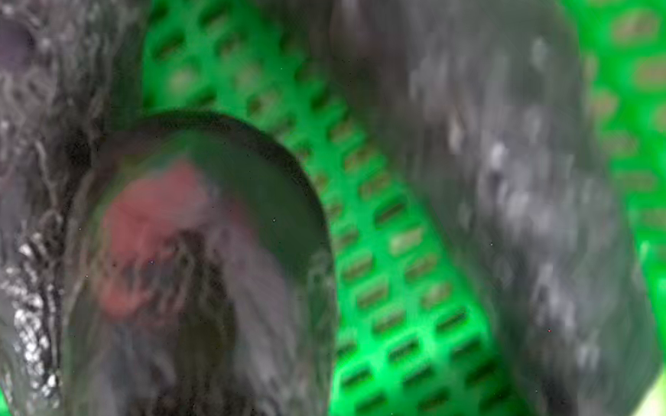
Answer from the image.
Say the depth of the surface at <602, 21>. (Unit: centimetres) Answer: 10.7 centimetres
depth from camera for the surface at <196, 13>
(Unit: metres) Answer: 0.101 metres
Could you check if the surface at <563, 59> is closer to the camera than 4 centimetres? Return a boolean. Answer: false
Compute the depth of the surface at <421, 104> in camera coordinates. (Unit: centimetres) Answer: 8.5 centimetres
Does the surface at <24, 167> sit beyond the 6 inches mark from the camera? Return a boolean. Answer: false
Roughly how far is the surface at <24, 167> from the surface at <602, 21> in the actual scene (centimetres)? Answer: 10.2 centimetres
